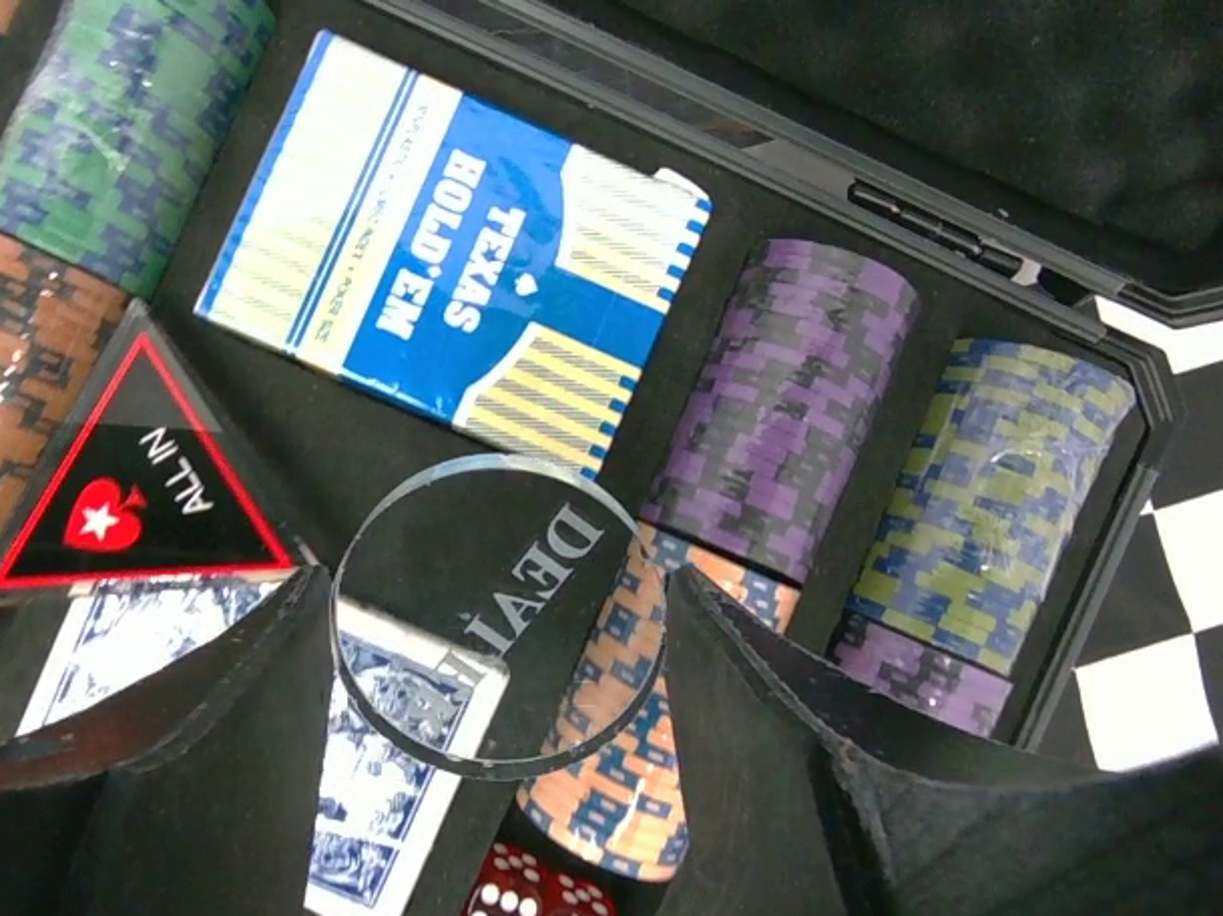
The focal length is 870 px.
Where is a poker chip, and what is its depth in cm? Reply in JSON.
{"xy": [1027, 412], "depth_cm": 18.0}
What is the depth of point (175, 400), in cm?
17.6
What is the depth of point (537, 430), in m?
0.181
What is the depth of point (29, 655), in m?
0.184
